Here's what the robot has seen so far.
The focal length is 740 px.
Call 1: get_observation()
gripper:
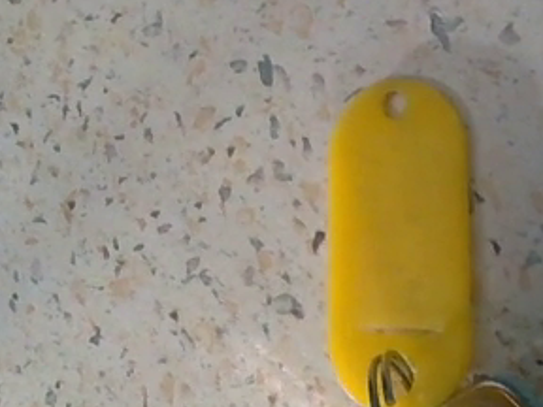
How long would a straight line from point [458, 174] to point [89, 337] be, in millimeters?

About 81 mm

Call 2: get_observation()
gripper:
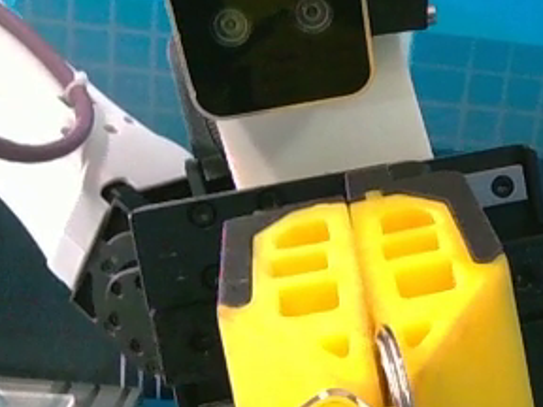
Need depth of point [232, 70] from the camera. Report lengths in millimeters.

About 170 mm

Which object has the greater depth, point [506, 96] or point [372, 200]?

Point [506, 96]

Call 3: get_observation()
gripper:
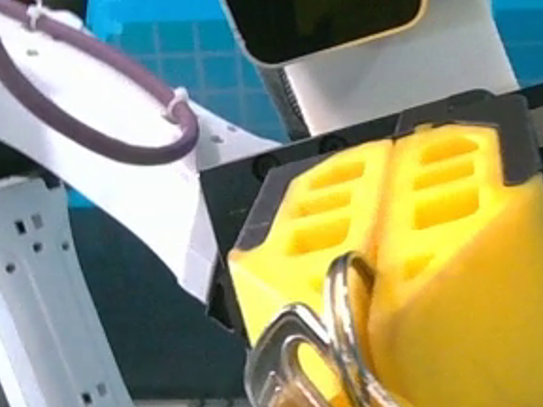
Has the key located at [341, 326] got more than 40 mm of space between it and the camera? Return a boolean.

True

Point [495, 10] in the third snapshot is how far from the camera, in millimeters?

About 648 mm

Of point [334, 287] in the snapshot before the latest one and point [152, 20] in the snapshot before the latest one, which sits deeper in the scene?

Point [152, 20] in the snapshot before the latest one

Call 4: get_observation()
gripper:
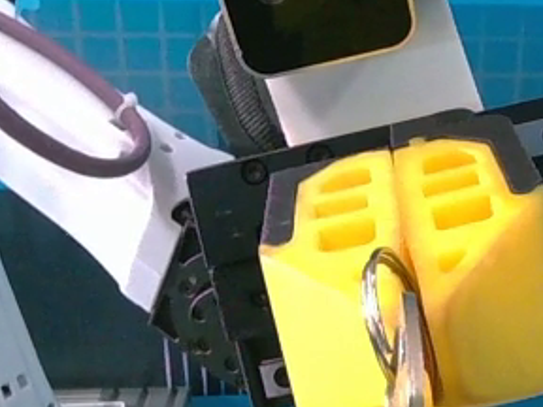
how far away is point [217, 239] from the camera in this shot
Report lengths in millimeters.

About 181 mm

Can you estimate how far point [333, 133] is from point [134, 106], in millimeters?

About 170 mm

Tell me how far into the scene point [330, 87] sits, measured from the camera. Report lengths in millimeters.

About 188 mm

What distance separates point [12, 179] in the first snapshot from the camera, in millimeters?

About 161 mm

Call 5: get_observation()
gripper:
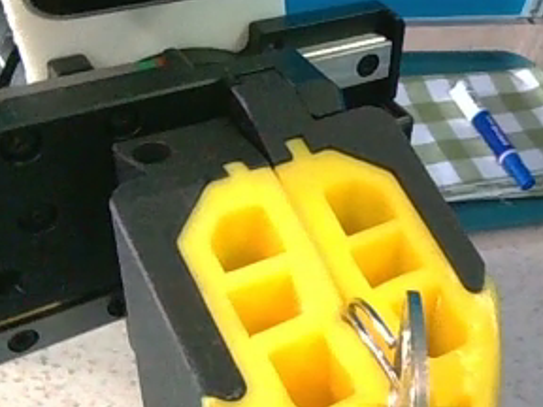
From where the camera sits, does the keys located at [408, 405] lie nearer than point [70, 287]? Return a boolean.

True

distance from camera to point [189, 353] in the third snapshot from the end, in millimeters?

About 816 mm

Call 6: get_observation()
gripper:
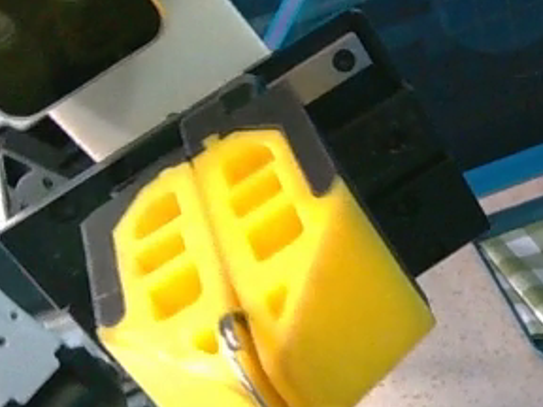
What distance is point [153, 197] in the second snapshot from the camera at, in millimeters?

About 312 mm

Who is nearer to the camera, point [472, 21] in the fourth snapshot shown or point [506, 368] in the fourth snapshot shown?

Point [506, 368] in the fourth snapshot shown

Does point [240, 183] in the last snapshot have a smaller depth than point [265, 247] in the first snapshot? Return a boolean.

False

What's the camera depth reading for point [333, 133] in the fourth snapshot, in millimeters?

About 192 mm

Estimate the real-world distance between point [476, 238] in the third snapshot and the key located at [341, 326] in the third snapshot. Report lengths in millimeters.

About 22 mm

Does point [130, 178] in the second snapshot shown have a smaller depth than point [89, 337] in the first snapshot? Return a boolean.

False

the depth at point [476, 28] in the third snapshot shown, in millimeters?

About 166 mm

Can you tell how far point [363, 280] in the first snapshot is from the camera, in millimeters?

About 107 mm

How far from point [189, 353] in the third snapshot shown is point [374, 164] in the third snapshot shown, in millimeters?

About 712 mm

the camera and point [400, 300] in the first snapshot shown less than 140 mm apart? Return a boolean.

True

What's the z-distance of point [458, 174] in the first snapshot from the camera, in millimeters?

About 100 mm

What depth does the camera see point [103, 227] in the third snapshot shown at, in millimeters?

About 779 mm

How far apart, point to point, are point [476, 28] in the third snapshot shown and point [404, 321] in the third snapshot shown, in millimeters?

About 99 mm

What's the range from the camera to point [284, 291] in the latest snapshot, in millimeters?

About 120 mm

